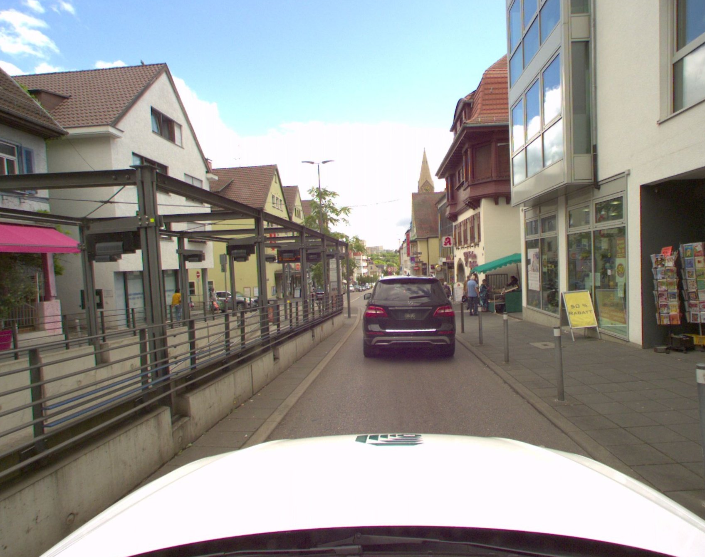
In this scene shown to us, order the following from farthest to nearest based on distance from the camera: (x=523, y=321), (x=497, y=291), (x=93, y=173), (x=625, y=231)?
(x=497, y=291), (x=523, y=321), (x=625, y=231), (x=93, y=173)

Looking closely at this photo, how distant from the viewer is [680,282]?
280 inches

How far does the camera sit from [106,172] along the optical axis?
149 inches

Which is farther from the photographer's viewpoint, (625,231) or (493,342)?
(493,342)

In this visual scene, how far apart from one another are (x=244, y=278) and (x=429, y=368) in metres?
33.4

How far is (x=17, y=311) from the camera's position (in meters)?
15.1

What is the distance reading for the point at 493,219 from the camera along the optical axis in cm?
1976

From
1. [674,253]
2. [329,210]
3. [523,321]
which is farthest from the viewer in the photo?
[329,210]

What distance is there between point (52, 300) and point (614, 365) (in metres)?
17.3

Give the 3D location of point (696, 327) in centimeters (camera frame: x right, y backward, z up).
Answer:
(659, -718, -92)

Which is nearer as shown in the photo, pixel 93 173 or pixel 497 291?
pixel 93 173

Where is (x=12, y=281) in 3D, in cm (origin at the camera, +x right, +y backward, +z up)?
(-1012, -1303, -10)

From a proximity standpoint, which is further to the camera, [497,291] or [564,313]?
[497,291]

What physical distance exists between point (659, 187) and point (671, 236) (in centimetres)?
95

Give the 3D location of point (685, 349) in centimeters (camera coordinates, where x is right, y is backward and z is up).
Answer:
(590, -664, -124)

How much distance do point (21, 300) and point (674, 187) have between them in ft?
56.3

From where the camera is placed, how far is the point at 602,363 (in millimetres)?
6434

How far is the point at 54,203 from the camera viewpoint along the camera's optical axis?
18427 mm

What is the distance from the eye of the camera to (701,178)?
7.04 m

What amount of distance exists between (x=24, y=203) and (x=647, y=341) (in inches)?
713

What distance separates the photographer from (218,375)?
16.0 ft

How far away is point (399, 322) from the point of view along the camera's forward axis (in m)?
7.76

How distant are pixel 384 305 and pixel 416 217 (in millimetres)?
51072
